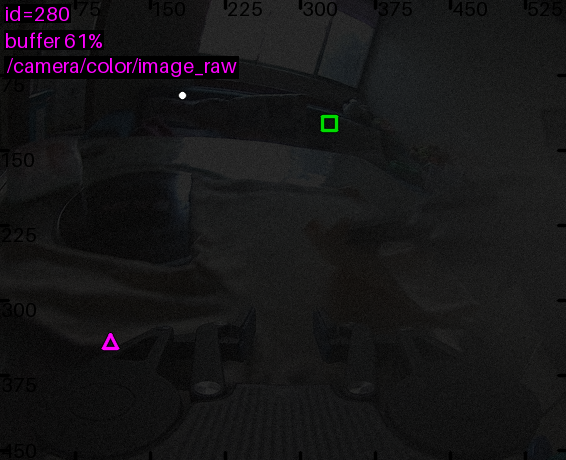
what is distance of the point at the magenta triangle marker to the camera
Roughly 0.4 feet.
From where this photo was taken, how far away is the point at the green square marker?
Roughly 6.9 feet.
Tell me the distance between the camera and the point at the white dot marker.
Roughly 5.0 feet.
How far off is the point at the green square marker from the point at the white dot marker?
Roughly 4.1 feet.
